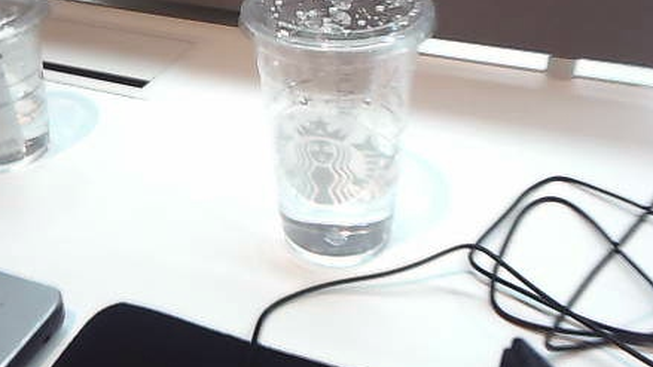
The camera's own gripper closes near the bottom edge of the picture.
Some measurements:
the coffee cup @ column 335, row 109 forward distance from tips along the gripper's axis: 20.6 cm
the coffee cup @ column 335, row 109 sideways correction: 2.4 cm right
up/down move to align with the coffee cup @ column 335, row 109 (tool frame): 8.8 cm down
